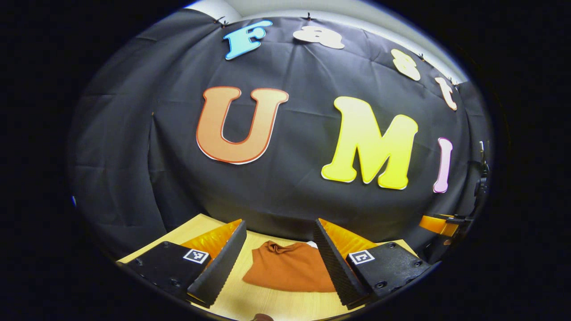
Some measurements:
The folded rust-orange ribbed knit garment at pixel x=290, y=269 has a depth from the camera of 33 cm.
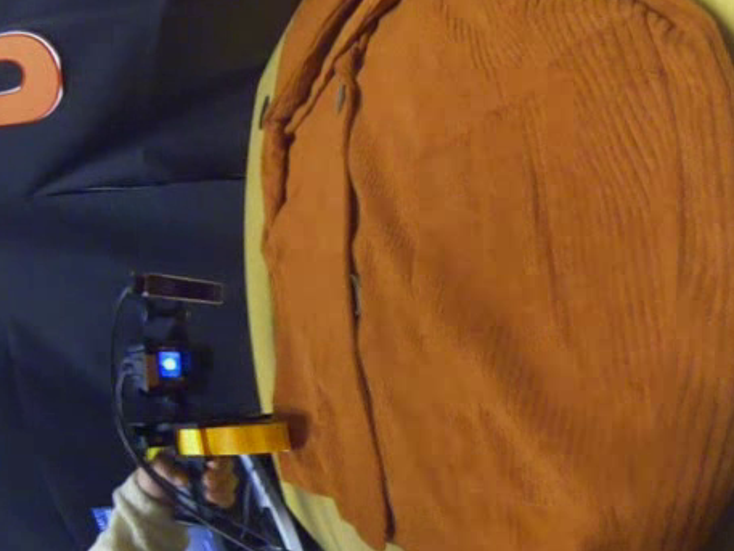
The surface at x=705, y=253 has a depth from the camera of 9 cm.
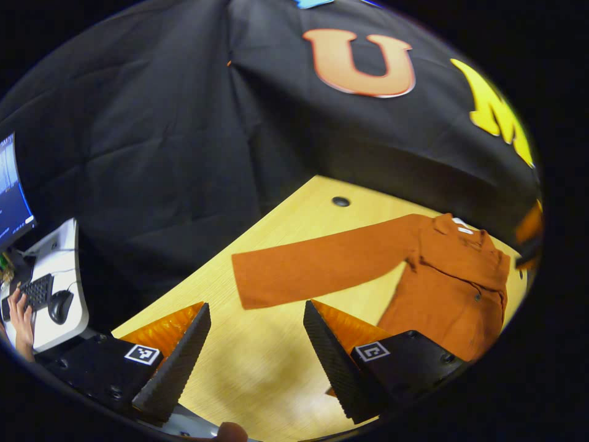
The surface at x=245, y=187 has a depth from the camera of 68 cm.
